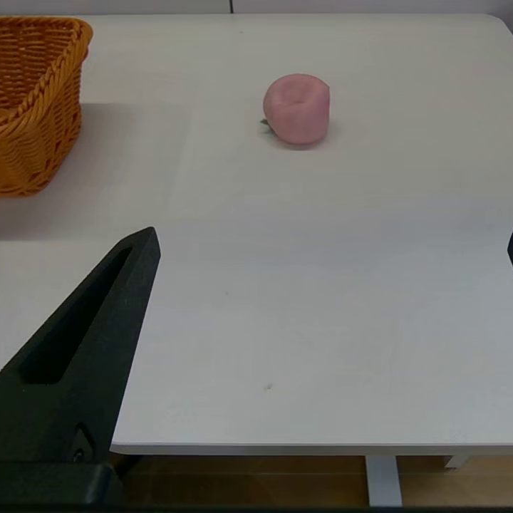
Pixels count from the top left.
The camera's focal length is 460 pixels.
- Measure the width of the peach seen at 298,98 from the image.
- 5.9 centimeters
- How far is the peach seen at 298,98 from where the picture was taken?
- 41.5 centimeters
